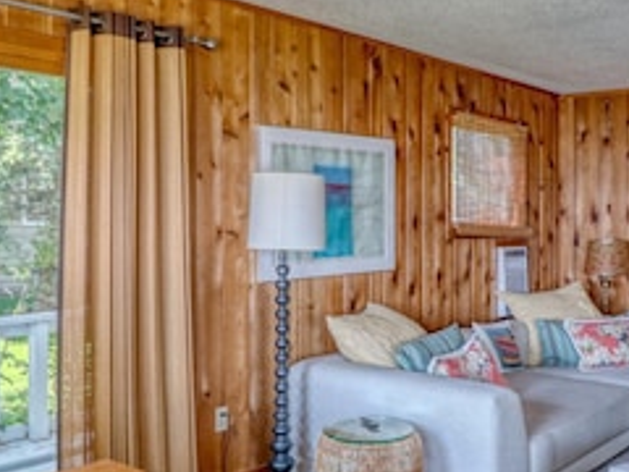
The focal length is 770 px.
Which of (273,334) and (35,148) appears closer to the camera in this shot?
(35,148)

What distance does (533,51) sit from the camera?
4.62 meters

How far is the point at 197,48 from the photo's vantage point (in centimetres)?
371

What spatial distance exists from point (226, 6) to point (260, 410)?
200 centimetres

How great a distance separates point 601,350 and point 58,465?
3.24 m

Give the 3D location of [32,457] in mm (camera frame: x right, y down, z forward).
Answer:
(-1149, 924, 3384)

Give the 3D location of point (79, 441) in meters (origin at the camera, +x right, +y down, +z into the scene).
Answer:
(-0.91, 0.82, 3.20)

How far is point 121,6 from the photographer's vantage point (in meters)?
3.44

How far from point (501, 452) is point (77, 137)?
2.15 m

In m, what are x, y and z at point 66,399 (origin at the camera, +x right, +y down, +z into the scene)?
(-0.95, 0.64, 3.17)

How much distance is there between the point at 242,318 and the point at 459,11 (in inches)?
73.6

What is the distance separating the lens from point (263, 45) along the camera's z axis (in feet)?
13.0

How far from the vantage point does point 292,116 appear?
4.11 m

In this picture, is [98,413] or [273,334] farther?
[273,334]

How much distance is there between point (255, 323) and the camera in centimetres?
394

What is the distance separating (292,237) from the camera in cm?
346

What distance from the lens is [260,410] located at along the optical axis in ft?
13.1

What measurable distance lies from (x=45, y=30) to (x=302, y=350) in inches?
77.2

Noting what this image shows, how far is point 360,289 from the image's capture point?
14.7 ft

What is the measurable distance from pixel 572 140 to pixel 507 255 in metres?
1.26
